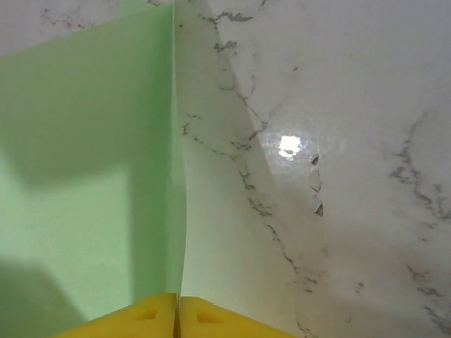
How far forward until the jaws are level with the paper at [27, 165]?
That'd be 39 mm.

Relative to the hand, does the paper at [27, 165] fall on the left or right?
Left, I think.

